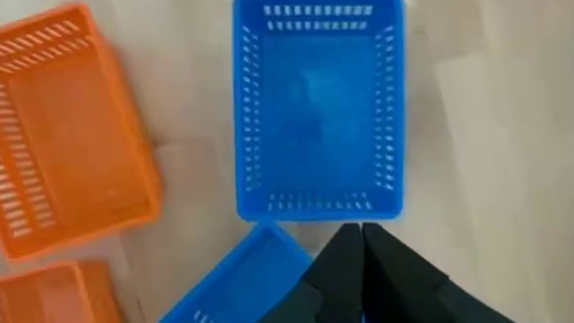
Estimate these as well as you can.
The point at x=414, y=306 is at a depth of 0.061 m.
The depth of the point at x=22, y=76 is 0.352 m.
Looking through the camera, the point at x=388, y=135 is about 0.322 m away.
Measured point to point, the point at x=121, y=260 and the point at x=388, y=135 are 0.237 m apart.
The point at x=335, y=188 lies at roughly 0.345 m from the camera.
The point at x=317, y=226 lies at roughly 0.348 m from the camera.
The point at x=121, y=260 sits 0.356 m from the camera.
